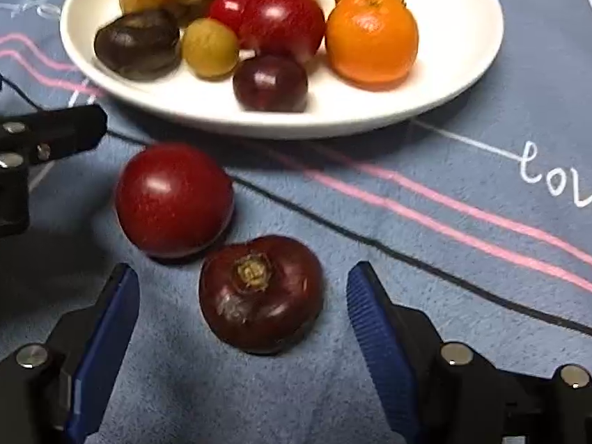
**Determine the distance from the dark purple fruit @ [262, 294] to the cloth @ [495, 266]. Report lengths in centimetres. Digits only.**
9.2

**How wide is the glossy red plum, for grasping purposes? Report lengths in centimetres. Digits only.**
4.1

